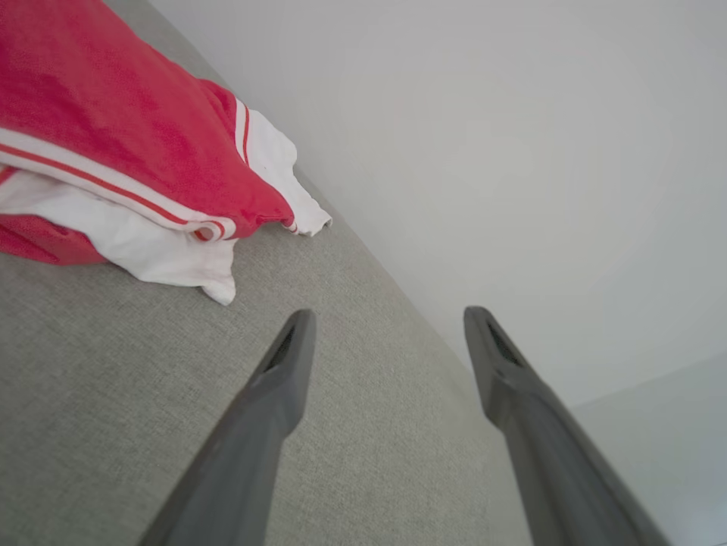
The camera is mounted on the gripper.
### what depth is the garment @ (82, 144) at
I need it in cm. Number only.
17

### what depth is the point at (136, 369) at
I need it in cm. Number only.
18

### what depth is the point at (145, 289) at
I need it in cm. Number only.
20

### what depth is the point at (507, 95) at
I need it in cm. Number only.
48

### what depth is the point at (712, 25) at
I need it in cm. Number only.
41

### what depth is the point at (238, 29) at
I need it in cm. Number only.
47

